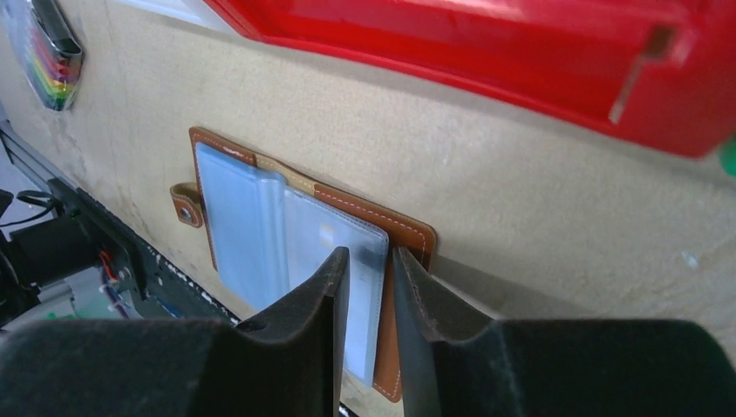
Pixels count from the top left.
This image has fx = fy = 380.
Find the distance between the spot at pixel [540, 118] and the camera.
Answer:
0.104 meters
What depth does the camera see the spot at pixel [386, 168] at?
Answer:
0.144 meters
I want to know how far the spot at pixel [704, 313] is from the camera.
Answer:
0.098 meters
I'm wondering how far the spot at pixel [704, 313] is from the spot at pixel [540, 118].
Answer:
0.067 meters
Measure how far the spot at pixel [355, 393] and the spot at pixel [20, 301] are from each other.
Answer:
0.346 meters
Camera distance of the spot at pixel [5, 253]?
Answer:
0.346 meters
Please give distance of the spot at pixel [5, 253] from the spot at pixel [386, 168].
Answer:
0.405 meters
